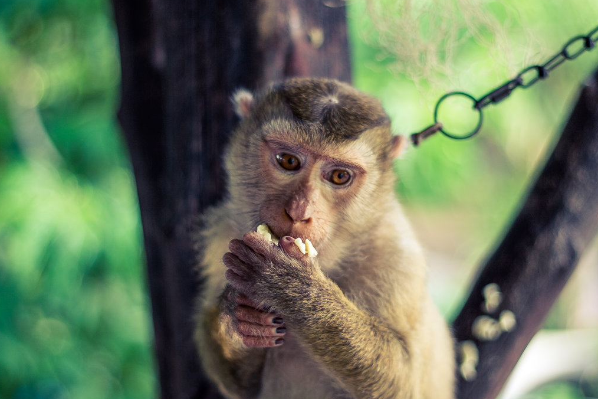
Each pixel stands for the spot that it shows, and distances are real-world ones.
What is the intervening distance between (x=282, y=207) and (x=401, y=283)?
0.55 metres

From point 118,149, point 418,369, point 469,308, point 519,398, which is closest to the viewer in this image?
point 418,369

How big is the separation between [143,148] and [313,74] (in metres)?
0.91

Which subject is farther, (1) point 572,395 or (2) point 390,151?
(1) point 572,395

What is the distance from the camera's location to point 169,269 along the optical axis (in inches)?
99.4

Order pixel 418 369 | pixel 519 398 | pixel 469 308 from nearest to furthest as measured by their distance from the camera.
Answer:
pixel 418 369 < pixel 469 308 < pixel 519 398

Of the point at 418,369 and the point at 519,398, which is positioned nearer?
the point at 418,369

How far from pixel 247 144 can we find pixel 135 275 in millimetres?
3592

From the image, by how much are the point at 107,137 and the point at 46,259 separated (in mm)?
1218

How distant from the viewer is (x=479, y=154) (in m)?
8.12

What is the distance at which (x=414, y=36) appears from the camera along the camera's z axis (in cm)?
234

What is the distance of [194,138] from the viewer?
7.52 feet

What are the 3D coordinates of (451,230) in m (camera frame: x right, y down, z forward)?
(2.81, 0.57, 9.90)

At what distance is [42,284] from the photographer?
14.6ft

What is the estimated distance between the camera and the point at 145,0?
2.54 meters

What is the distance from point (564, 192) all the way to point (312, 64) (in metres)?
1.17

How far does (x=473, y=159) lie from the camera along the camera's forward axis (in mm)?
7237

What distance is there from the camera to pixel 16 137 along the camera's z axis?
472 centimetres

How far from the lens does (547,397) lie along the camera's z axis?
6441 mm

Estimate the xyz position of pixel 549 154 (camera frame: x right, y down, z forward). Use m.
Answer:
(1.01, -0.18, 2.17)

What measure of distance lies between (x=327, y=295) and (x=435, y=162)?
385 centimetres

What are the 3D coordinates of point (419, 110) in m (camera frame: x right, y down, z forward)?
(1.06, -0.79, 4.71)

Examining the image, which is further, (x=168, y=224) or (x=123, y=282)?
(x=123, y=282)
